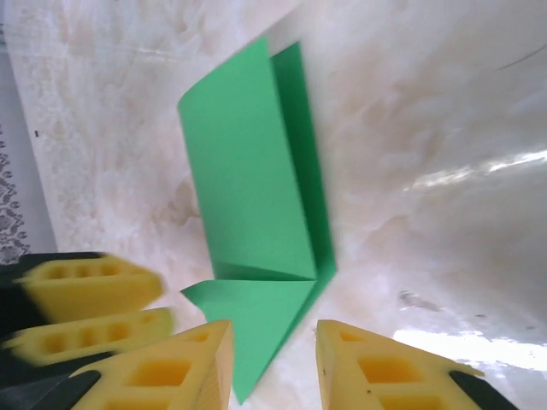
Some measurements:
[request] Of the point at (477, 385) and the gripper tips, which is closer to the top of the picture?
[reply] The gripper tips
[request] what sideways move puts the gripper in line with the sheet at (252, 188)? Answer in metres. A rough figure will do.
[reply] Left 0.01 m
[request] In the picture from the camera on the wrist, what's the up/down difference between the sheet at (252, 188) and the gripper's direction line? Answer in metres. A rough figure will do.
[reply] Up 0.01 m
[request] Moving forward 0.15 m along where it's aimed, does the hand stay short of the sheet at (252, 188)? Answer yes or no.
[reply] No
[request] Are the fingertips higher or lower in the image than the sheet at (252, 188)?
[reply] Lower
